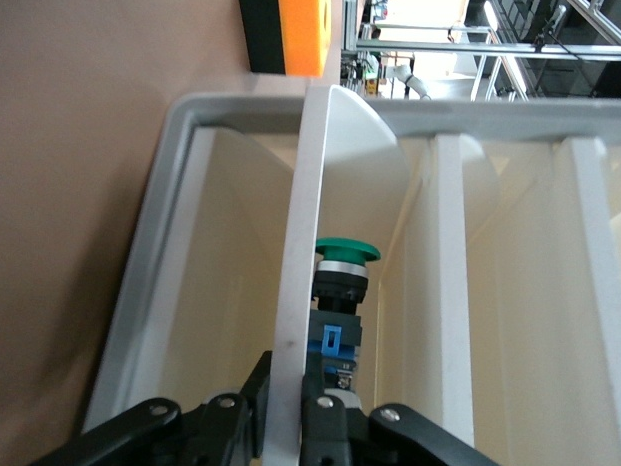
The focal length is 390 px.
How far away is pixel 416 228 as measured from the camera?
0.23 meters

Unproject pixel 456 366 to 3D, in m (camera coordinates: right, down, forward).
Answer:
(0.061, 0.056, 0.160)

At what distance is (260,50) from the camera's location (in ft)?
1.10

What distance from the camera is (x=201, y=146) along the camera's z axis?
213 mm

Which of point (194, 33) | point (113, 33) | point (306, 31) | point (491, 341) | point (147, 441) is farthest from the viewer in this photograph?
point (306, 31)

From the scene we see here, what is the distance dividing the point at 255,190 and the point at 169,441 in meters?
0.17

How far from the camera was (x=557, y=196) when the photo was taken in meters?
0.20

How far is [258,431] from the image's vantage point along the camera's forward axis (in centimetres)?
12.5

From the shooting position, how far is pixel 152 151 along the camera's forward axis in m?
0.20

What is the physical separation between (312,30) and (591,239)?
0.840 feet

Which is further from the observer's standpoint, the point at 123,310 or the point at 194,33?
the point at 194,33

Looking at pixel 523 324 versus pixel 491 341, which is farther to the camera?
pixel 491 341

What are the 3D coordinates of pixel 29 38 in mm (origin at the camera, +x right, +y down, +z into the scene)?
(-91, -63, 127)

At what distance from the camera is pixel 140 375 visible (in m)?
0.17

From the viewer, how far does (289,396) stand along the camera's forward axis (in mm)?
137

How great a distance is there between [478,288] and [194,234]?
0.22 metres

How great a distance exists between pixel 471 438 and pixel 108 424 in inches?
5.11

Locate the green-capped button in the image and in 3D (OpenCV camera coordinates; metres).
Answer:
(344,251), at (0.018, 0.010, 0.208)
